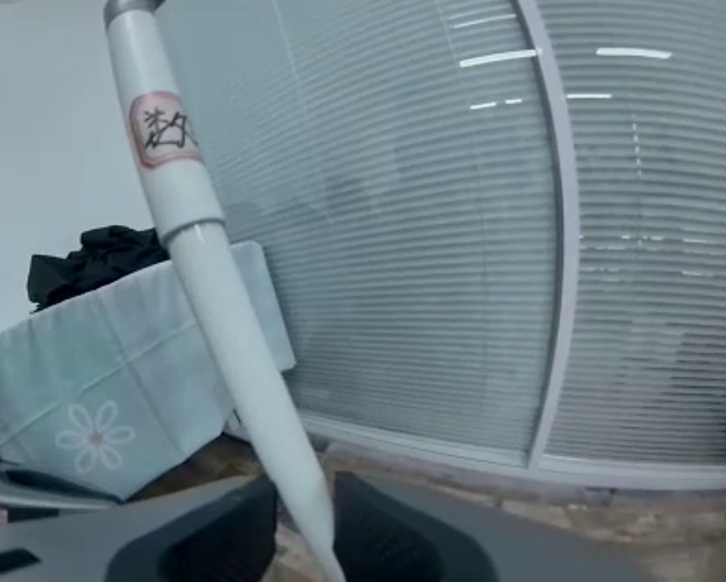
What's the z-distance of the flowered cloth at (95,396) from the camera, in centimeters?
About 34.9 centimeters from the camera.

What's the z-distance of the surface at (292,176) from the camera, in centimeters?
About 72.5 centimeters from the camera.

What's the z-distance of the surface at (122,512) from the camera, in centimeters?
About 4.2 centimeters from the camera.

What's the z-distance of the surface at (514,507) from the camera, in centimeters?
About 60.0 centimeters from the camera.

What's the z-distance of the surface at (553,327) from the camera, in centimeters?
About 58.7 centimeters from the camera.

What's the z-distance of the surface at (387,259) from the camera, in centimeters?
About 70.2 centimeters from the camera.

